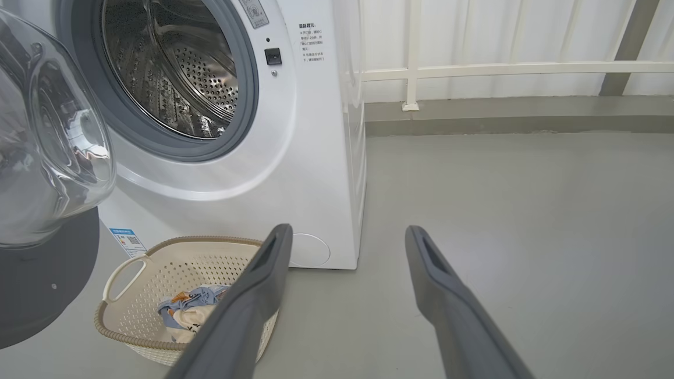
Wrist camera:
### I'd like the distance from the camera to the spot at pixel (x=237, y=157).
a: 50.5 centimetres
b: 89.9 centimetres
a

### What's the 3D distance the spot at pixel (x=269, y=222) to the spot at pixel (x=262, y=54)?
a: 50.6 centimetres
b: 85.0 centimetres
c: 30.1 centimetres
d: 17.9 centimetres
c

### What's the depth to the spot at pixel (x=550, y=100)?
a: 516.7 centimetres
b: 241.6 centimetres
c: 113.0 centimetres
c

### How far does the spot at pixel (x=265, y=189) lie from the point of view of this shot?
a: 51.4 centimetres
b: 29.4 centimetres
a

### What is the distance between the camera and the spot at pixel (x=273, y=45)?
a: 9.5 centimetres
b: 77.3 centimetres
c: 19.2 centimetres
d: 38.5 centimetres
d

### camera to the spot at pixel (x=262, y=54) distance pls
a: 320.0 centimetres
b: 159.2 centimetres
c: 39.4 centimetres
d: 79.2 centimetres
c

